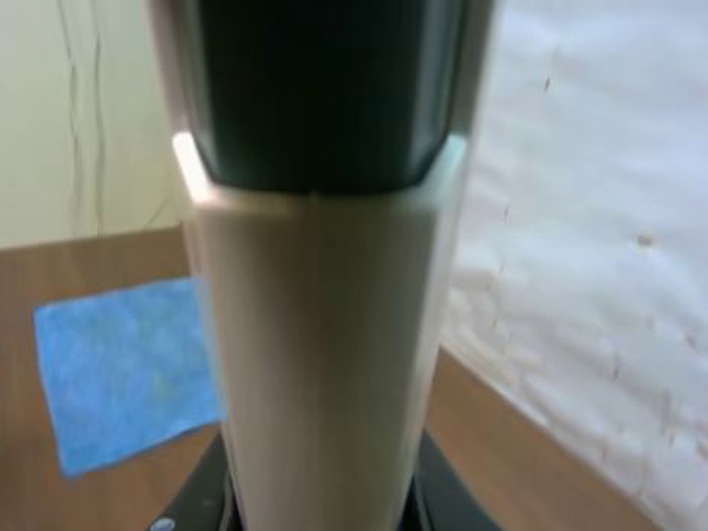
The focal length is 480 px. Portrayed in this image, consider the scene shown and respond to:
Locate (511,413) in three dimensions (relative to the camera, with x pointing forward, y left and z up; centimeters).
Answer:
(60.7, -19.2, -18.2)

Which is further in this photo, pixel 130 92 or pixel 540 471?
pixel 130 92

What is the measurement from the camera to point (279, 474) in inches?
2.41

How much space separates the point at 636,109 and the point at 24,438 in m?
0.676

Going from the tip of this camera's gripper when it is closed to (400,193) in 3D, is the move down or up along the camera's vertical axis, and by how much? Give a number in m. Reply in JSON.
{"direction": "up", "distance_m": 0.038}

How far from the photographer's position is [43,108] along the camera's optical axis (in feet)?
4.347

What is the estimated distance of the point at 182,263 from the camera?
0.791 metres

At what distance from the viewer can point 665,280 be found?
1.549ft

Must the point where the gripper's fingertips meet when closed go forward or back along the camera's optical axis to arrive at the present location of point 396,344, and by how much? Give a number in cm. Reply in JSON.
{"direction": "back", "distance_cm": 4.6}

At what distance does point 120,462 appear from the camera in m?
0.453

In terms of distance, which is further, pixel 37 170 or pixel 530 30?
pixel 37 170

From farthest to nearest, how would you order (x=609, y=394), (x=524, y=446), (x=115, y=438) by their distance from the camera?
(x=524, y=446), (x=609, y=394), (x=115, y=438)

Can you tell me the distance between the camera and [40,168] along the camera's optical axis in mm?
1391

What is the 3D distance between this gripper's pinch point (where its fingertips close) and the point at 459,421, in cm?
52.1

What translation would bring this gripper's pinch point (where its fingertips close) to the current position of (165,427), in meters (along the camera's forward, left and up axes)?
(0.398, 0.193, -0.141)

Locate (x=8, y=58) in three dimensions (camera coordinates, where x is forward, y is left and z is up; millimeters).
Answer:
(1216, 922, 553)

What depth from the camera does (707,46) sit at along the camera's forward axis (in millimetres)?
426

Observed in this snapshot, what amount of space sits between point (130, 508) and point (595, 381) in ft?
1.585

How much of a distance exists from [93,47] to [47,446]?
1275 mm

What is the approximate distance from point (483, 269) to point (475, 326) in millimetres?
80

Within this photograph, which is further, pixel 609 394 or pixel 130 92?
pixel 130 92

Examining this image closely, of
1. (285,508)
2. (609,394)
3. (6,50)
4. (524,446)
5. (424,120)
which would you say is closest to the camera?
(424,120)

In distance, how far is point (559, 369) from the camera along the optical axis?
568 mm

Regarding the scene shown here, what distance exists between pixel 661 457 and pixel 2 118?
5.291 ft

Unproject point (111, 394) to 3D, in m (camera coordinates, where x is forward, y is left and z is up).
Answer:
(0.522, 0.273, -0.145)

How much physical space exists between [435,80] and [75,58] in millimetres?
1612

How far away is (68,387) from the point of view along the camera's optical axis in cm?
52.0
